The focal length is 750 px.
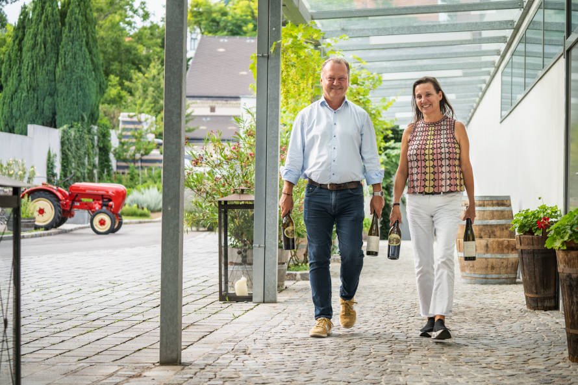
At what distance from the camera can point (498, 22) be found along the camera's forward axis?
33.9 ft

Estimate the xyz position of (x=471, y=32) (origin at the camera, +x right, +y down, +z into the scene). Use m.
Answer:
(2.68, -2.36, 11.01)

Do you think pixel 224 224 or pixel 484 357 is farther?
pixel 224 224

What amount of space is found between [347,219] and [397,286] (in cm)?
327

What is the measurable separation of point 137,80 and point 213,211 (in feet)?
113

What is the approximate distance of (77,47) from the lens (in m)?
30.2

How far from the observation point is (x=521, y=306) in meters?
6.27

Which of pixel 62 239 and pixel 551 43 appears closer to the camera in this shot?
pixel 551 43

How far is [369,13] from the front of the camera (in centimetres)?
927

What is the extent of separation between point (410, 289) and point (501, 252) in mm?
1145

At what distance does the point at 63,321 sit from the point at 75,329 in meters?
0.39

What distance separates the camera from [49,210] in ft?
57.1

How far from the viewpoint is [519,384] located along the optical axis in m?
3.42

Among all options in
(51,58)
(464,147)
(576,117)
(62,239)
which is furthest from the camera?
(51,58)

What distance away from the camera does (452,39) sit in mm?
11430

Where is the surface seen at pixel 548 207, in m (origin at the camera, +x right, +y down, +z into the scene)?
(2.12, 0.12, 6.12)

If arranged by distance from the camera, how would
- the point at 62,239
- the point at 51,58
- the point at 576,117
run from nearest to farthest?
the point at 576,117 < the point at 62,239 < the point at 51,58

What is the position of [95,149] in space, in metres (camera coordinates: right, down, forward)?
(-7.40, -1.67, 28.62)

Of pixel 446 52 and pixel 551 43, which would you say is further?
pixel 446 52

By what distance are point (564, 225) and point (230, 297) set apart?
335cm

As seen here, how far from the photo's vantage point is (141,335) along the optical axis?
4.84 m

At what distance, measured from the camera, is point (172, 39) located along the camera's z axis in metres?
3.84

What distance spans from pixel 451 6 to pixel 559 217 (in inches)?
166
